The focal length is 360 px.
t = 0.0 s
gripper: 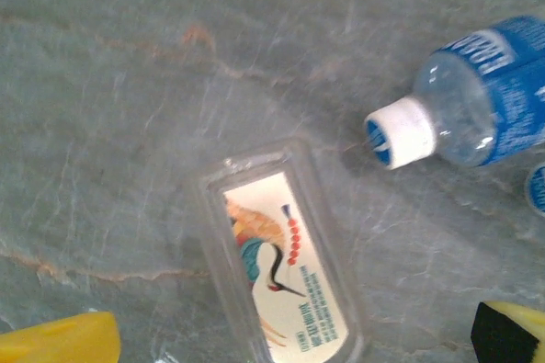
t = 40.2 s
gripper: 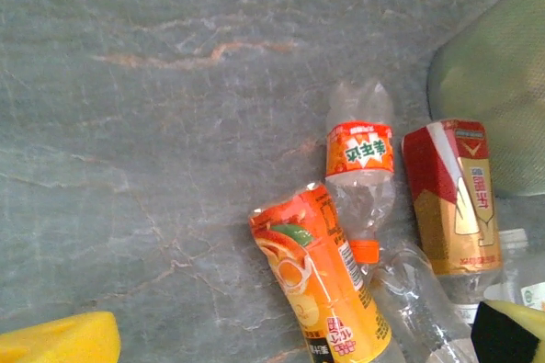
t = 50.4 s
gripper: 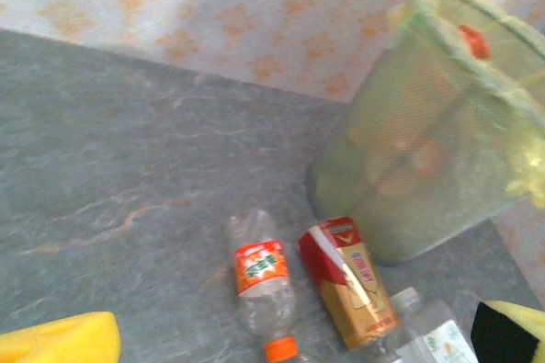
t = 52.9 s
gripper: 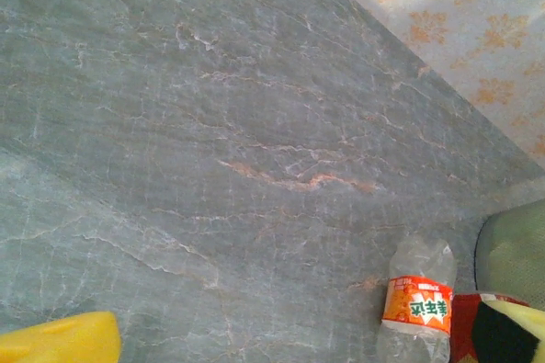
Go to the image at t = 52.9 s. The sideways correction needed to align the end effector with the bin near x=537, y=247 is 262 mm right.
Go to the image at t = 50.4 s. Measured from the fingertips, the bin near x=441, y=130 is 292 mm away.
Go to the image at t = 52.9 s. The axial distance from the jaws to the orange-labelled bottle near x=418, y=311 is 163 mm.
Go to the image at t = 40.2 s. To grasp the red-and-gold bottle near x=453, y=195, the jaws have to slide right.
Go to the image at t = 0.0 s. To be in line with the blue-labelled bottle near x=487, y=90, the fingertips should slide 82 mm right.
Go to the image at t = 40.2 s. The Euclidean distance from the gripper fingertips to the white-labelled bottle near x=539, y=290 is 348 mm.
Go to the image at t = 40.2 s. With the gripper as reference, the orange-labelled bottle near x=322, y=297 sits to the right.
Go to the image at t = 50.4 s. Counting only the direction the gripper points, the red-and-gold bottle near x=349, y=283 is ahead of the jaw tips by 238 mm.
